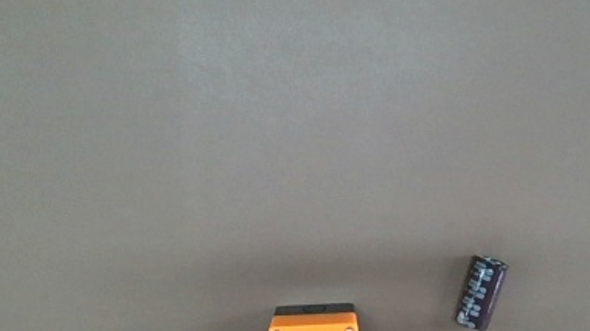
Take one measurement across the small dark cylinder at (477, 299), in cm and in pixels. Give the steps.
Real size: about 6.4 cm
Endpoints: (468, 328), (491, 259)
Size in the image = sqrt((491 - 468)^2 + (328 - 259)^2) = 73 px
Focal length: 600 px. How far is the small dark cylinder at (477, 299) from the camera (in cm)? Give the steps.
Depth = focal length * real size / size in the image = 600 * 6.4 / 73 = 52.6 cm
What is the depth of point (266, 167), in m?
0.52
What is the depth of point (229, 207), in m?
0.53
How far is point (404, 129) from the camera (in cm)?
51.8
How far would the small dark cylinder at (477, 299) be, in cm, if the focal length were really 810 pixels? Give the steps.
Depth = focal length * real size / size in the image = 810 * 6.4 / 73 = 71.0 cm
